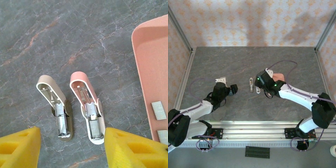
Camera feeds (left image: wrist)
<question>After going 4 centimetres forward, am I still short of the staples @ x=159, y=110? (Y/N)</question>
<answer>Y.</answer>
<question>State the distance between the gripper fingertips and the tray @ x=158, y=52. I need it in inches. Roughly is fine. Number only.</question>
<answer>7</answer>
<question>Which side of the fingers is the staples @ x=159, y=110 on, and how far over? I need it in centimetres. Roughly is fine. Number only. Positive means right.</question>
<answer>12</answer>
